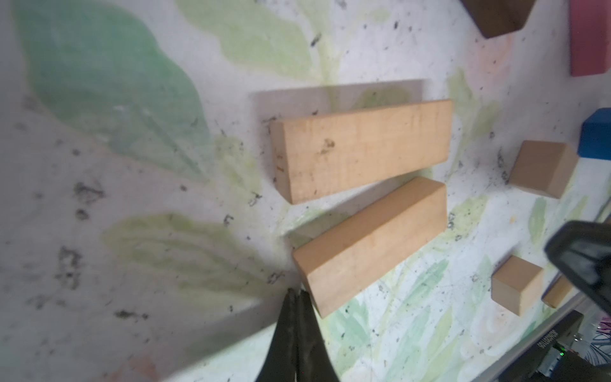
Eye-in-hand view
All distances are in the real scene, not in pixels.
Straight-line distance, pixel (273, 196) to pixel (503, 146): 15.5cm.
The 3D distance between pixel (468, 50) and pixel (315, 21) comes to 8.4cm.
A straight line from pixel (249, 242) to pixel (213, 309) would be 2.8cm long.
Comparing pixel (315, 21) and pixel (503, 146), the more distant object is pixel (503, 146).
Between pixel (468, 50) and pixel (249, 242), the one that comes first in depth is pixel (249, 242).
The estimated depth of pixel (414, 22) from the camera is 8.8cm.
From the viewpoint of this photo, pixel (273, 196) is 8.1cm away.
